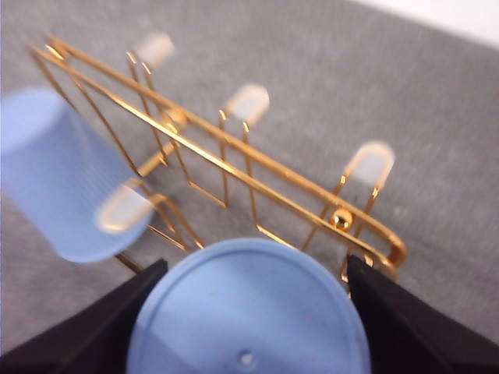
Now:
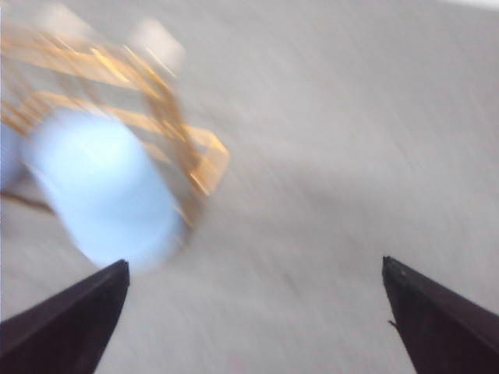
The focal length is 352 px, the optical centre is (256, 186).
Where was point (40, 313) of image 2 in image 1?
on the gripper
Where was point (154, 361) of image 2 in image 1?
out of view
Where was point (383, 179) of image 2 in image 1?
out of view
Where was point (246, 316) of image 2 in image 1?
out of view
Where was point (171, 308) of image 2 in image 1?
out of view
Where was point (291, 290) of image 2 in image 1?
out of view
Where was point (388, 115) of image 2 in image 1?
out of view
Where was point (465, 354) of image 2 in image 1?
on the gripper
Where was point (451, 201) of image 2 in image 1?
out of view
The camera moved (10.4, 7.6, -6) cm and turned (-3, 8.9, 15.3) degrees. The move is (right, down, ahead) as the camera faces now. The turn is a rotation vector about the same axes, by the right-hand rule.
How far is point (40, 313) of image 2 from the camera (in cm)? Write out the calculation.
Same point in image 1: it moves with the camera, so can't triangulate
Depth by eye ≈ 8.5 cm
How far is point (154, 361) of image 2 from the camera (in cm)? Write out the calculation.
Same point in image 1: out of view, so can't triangulate
Depth by eye ≈ 28.4 cm
